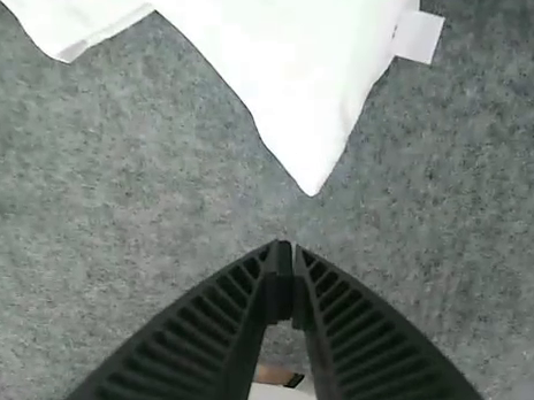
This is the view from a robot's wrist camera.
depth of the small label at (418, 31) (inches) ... 8
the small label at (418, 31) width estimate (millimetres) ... 17
